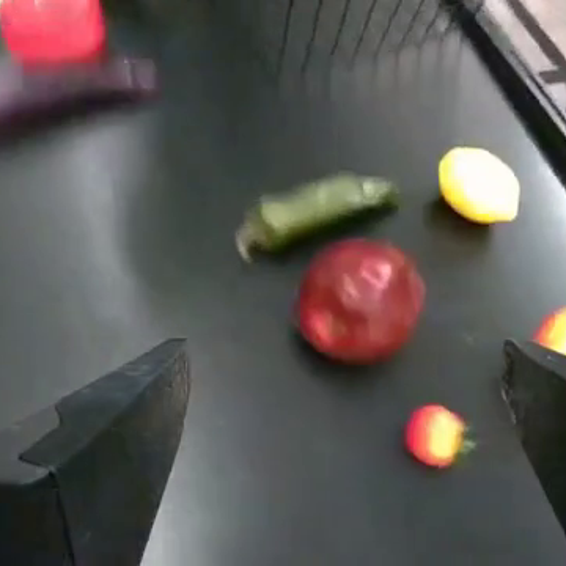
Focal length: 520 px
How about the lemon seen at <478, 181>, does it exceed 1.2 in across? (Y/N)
Y
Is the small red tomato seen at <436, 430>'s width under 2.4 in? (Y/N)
Y
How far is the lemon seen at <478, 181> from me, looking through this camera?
15.4 in
